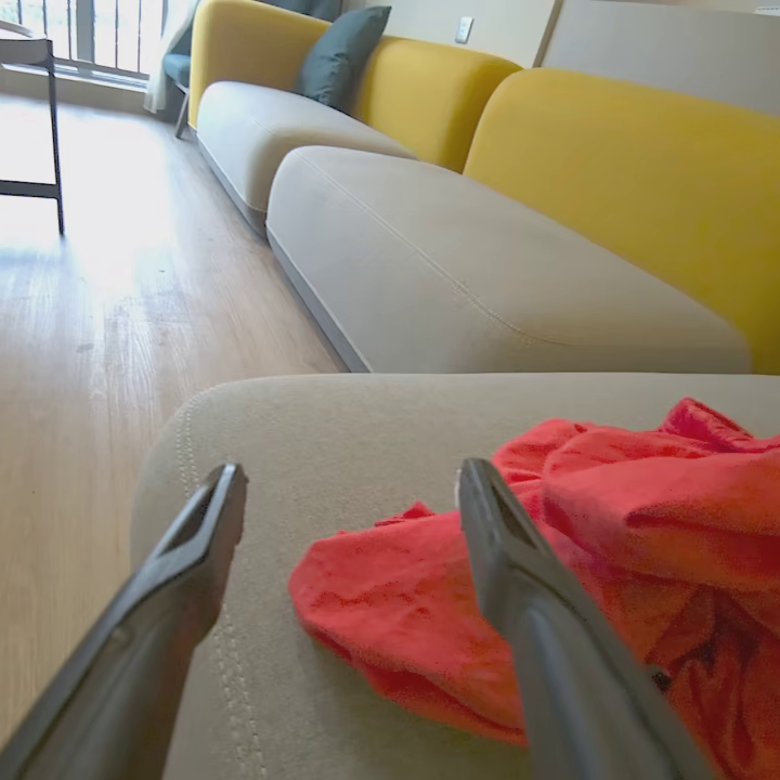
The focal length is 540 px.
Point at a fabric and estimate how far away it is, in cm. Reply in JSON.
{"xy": [460, 288], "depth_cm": 72.8}
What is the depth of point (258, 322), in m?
1.217
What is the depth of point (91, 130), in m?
2.351
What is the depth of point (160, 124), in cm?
278.0
